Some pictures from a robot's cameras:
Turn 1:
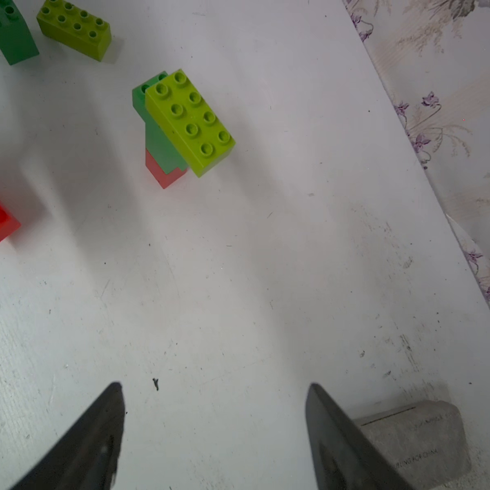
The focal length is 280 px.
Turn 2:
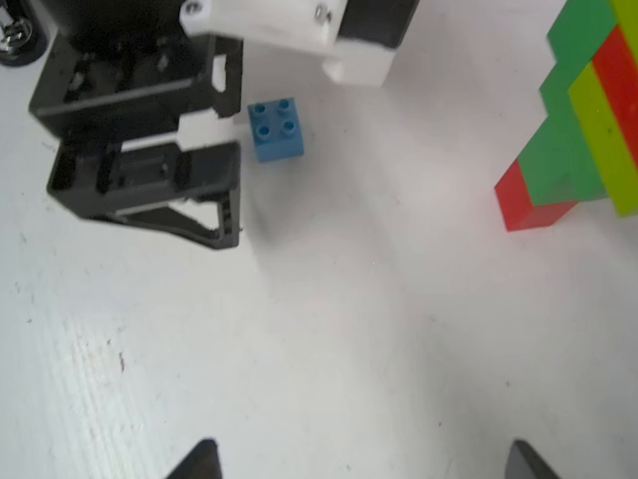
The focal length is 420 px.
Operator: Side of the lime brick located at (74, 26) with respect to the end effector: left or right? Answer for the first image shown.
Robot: It's left for the lime brick located at (74, 26).
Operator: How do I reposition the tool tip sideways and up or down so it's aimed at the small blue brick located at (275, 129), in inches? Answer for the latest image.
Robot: Shift it 2.1 in to the left and 0.6 in up.
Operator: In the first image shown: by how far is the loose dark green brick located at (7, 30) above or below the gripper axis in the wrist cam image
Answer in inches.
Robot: Roughly 5.5 in up.
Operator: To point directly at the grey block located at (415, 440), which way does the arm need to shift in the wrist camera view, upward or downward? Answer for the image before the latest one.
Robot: It's down.
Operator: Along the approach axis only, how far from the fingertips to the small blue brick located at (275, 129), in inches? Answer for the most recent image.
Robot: 8.5 in ahead.
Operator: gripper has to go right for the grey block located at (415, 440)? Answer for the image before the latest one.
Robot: Yep
